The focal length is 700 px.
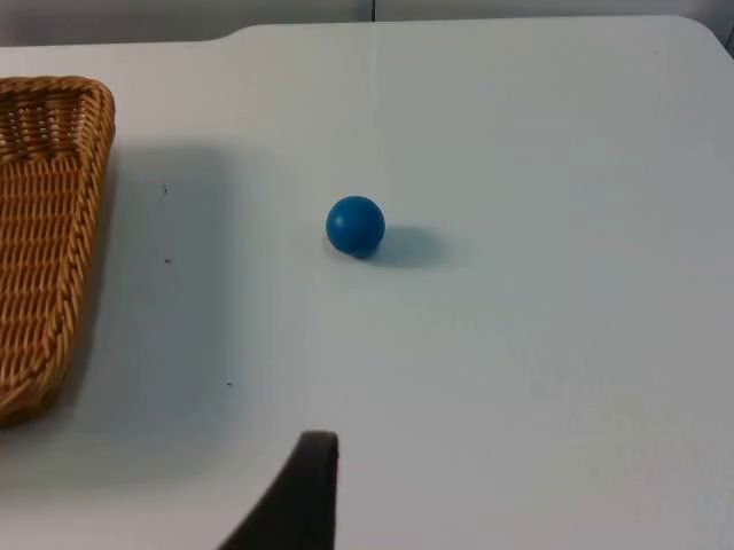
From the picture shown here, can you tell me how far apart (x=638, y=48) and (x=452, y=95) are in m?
0.198

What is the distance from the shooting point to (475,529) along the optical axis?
0.372 metres

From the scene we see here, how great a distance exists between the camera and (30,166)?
535mm

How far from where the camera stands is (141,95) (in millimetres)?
607

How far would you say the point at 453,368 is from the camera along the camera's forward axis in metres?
0.437

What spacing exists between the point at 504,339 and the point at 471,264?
67mm

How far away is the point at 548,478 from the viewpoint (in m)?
0.392

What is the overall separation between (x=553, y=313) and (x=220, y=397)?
222mm

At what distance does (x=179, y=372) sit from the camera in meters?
0.431

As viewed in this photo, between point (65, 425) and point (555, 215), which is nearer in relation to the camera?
point (65, 425)

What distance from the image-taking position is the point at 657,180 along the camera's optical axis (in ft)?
1.809

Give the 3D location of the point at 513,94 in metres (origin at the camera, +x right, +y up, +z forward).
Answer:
(0.129, 0.177, 0.619)

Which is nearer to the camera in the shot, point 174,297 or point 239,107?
point 174,297

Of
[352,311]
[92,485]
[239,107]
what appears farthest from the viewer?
[239,107]

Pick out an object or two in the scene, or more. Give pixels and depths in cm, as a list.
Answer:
- ball (354,225): 46.7 cm

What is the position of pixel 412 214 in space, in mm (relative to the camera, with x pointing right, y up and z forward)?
(34, 60, 522)

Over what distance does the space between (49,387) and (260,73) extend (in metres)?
0.361

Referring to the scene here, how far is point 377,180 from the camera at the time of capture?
54.6 centimetres
